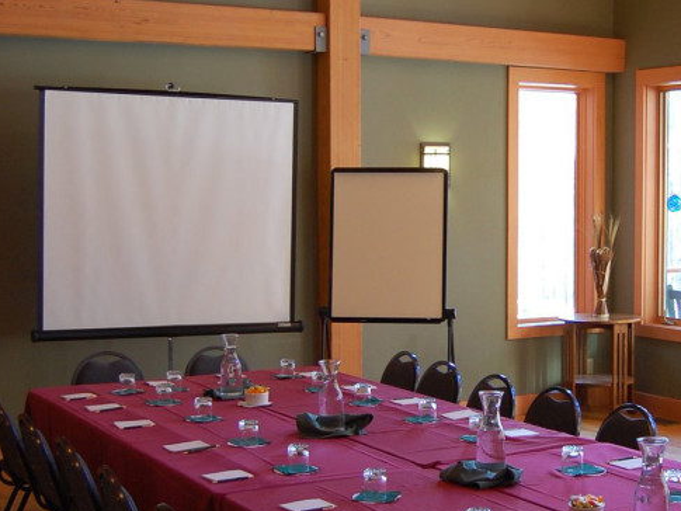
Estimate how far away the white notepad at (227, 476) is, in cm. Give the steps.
Opposite edges: (204, 479), (250, 472)
Actual span ≈ 17.9 cm
Span in pixels = √((250 − 204)² + (479 − 472)²) = 47 px
Focal length ≈ 1230 px
Depth = focal length × actual span ÷ span in pixels = 1230 × 17.9 ÷ 47 = 468.4 cm
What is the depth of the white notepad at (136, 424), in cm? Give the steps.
Opposite edges: (113, 425), (154, 422)
Actual span ≈ 19.3 cm
Span in pixels = √((154 − 113)² + (425 − 422)²) = 41 px
Depth = focal length × actual span ÷ span in pixels = 1230 × 19.3 ÷ 41 = 579.0 cm
